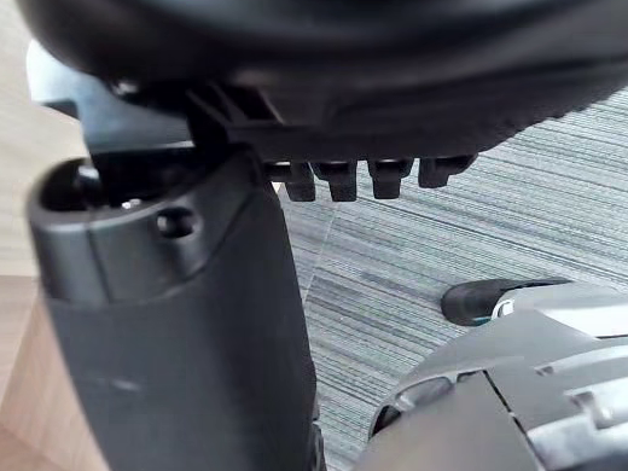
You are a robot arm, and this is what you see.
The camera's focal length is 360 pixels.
Between the surface at (162,157) and the surface at (528,403), the greater distance from the camera belongs to the surface at (528,403).
The depth at the surface at (16,298) is 0.65m.
From the viewpoint of this photo, the surface at (256,296) is 0.06m away.
The surface at (302,443) appears at a camera distance of 0.07m.
Measured from the camera, the surface at (480,365) is 0.10m away.
